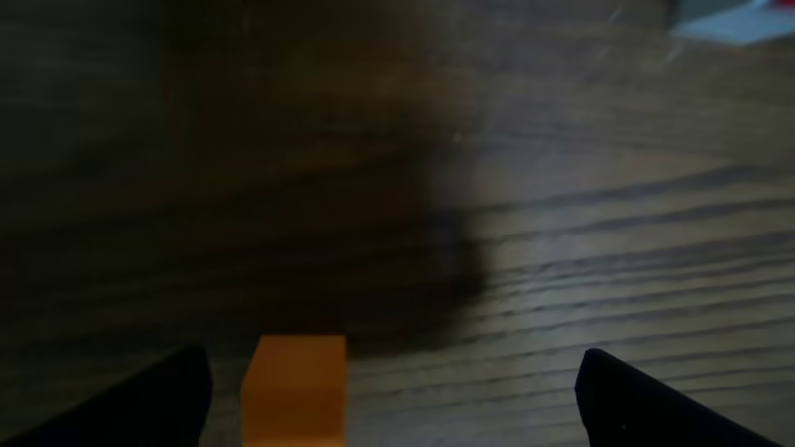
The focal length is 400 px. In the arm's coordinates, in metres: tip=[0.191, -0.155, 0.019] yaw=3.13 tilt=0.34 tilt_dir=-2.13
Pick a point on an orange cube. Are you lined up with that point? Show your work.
Orange cube: pixel (295, 385)
Going straight down, the gripper lands at: (378, 322)
Offset right in the image ≈ -0.023 m
Offset up in the image ≈ -0.004 m
Image right, in the arm's axes = (cos(yaw), sin(yaw)) = (cos(3.13), sin(3.13)) = (-1.000, 0.012)
Image up, in the arm's axes = (-sin(yaw), cos(yaw)) = (-0.012, -1.000)
Move = offset right × image right + offset up × image up = -0.023 × (-1.000, 0.012) + (-0.004) × (-0.012, -1.000) = (0.023, 0.004) m
Goal = tip + move = (0.191, -0.155) + (0.023, 0.004) = (0.214, -0.151) m
Distance to move = √(0.023² + 0.004²) = 0.023 m
Lined up (within 0.02 m)? 0.023 ≥ 0.02, so no
